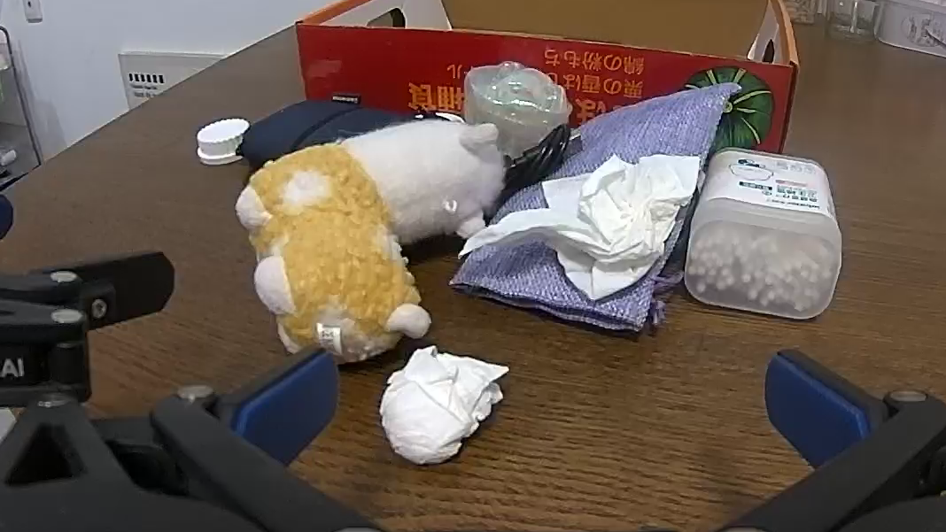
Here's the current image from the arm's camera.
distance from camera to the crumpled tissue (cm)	20.8
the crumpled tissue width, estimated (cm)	3.5
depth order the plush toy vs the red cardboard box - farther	red cardboard box
